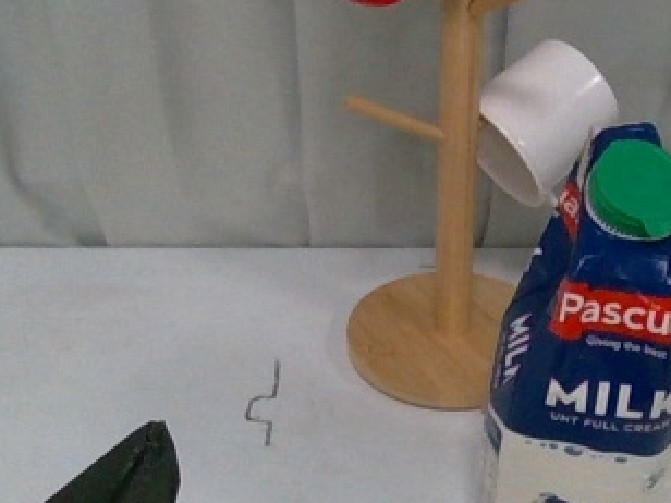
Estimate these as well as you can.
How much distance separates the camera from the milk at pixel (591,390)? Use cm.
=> 28.0
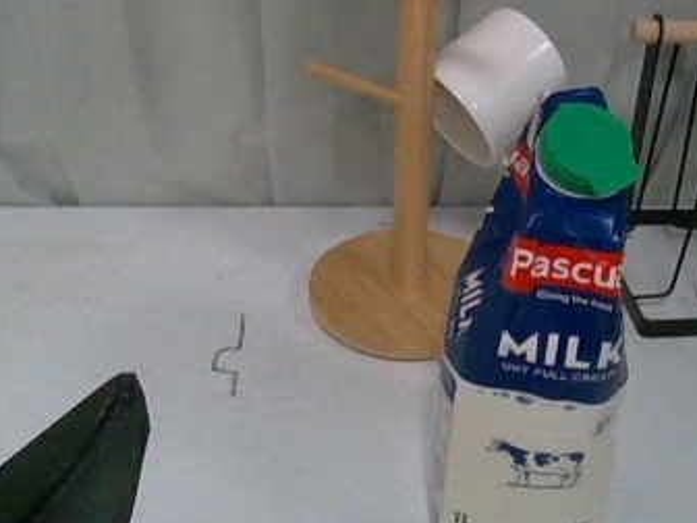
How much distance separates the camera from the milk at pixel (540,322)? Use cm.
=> 28.3
